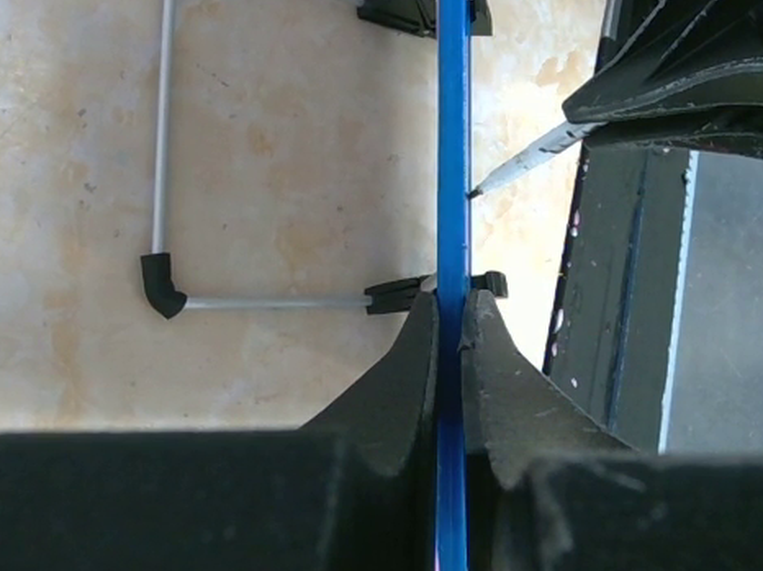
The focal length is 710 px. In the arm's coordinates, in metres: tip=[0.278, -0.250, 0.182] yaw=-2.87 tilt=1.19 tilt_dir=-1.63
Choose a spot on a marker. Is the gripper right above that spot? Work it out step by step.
Marker: pixel (542, 151)
Spot straight below the gripper: (181, 333)
Offset right in the image ≈ 0.113 m
Offset up in the image ≈ 0.075 m
Image right, in the arm's axes = (cos(yaw), sin(yaw)) = (cos(-2.87), sin(-2.87)) = (-0.963, -0.268)
Image up, in the arm's axes = (-sin(yaw), cos(yaw)) = (0.268, -0.963)
Move = offset right * image right + offset up * image up = 0.113 * (-0.963, -0.268) + 0.075 * (0.268, -0.963) = (-0.089, -0.103) m
Goal = tip + move = (0.278, -0.250) + (-0.089, -0.103) = (0.189, -0.353) m
Length of the move = sqrt((-0.089)^2 + (-0.103)^2) = 0.136 m
Lined up (within 0.02 m)? 0.136 >= 0.02, so no
